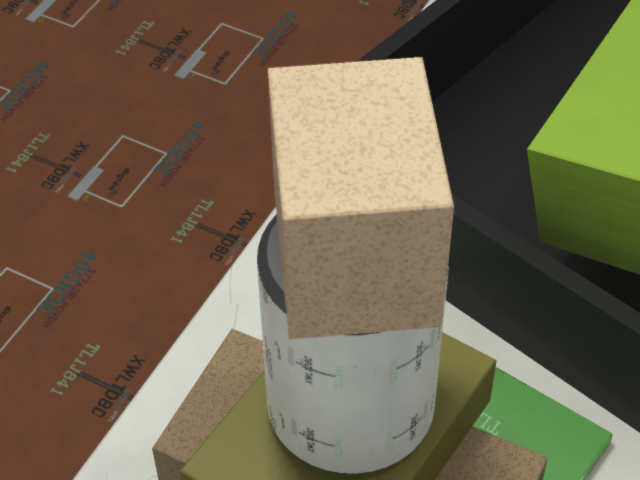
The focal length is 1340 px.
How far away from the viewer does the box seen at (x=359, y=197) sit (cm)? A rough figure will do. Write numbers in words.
Forty-four centimetres
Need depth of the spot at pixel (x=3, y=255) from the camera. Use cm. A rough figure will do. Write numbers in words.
One hundred seventy-two centimetres
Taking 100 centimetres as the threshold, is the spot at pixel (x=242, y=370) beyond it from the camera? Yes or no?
No
